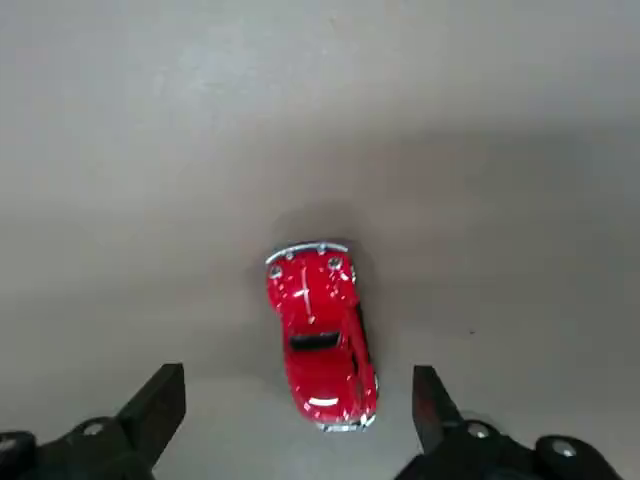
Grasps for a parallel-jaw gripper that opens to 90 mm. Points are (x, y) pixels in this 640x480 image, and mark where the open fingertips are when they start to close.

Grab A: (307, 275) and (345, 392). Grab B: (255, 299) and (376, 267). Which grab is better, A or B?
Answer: B

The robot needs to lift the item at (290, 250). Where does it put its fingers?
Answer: [[272, 344], [386, 329]]

